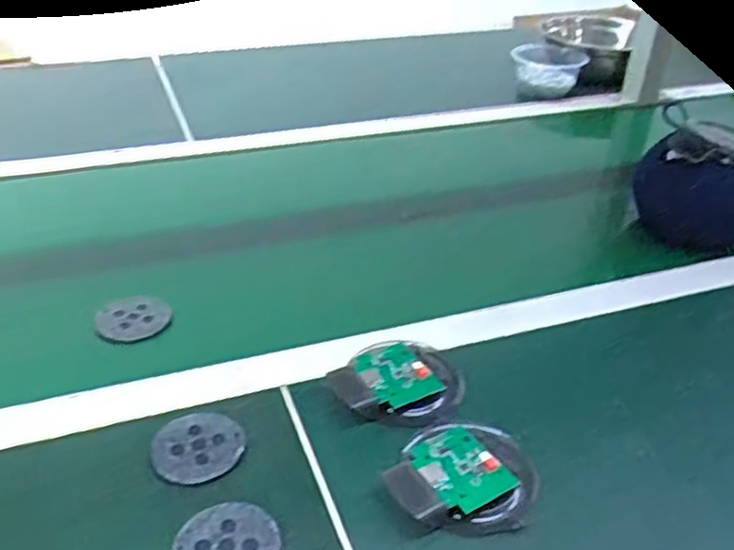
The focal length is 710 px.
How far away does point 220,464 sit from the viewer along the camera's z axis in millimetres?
480

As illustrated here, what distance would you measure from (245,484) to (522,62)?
0.795m

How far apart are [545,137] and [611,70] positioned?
0.134 metres

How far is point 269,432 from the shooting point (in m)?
0.509

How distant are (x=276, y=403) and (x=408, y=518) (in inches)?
5.61

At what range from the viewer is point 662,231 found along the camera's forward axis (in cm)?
74.8

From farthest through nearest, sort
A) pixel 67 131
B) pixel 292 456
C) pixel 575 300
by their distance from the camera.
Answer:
pixel 67 131 > pixel 575 300 > pixel 292 456

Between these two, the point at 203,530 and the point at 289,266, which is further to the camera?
the point at 289,266

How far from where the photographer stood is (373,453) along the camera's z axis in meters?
0.484

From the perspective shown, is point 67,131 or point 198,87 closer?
point 67,131

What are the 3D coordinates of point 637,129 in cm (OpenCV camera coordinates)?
(37.4, -20.1, 98.6)

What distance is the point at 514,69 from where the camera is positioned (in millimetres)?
1049

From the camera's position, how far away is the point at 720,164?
0.646 meters

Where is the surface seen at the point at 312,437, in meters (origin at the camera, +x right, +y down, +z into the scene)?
(-0.038, 0.114, 0.501)

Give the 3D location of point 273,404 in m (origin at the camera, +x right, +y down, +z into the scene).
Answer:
(-0.069, 0.097, 0.531)

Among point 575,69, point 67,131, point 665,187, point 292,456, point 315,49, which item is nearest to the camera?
point 292,456

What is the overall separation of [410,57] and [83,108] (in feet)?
1.808

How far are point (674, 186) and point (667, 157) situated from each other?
0.107 ft

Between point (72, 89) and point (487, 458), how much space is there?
981mm

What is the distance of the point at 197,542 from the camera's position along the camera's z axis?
42.9 centimetres

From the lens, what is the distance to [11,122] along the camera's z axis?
45.01 inches

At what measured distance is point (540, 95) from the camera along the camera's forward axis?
3.341 feet

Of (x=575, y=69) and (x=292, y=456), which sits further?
(x=575, y=69)
